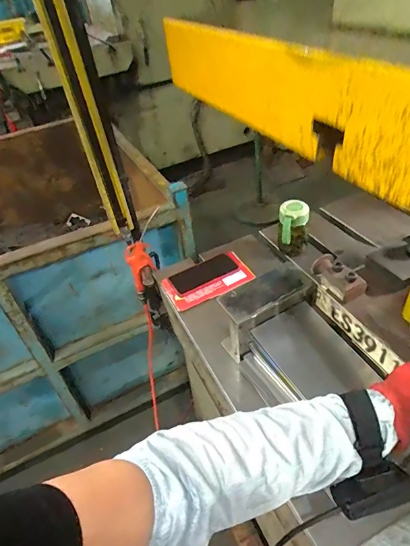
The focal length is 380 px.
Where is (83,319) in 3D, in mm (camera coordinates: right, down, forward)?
(-428, 166, 1328)

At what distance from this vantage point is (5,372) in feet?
4.09

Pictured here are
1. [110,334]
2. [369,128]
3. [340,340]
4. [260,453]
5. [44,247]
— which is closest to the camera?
[369,128]

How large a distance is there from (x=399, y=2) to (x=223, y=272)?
650mm

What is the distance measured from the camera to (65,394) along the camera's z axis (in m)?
1.41

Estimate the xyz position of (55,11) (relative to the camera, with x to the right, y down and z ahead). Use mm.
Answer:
(-249, -436, 627)

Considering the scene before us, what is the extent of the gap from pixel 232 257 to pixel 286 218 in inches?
6.33

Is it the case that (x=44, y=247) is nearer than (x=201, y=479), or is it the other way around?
(x=201, y=479)

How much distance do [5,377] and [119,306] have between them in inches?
17.18

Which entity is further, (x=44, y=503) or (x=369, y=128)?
(x=44, y=503)

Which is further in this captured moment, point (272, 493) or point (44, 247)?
point (44, 247)

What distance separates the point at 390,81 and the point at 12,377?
1.37 m

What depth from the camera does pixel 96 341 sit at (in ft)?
4.48

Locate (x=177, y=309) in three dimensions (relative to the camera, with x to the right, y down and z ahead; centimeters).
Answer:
(-6.3, 8.2, 84.2)

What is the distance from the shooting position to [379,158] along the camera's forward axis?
0.931ft

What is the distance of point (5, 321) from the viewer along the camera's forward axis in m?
1.14

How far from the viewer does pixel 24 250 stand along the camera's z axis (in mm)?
1047

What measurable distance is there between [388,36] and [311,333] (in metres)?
0.46

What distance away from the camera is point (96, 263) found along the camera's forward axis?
1209mm

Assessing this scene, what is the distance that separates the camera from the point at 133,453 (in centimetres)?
30.1

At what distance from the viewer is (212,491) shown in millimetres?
295

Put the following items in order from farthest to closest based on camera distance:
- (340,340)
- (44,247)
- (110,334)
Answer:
(110,334) > (44,247) > (340,340)

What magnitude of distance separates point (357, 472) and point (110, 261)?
101.9 cm
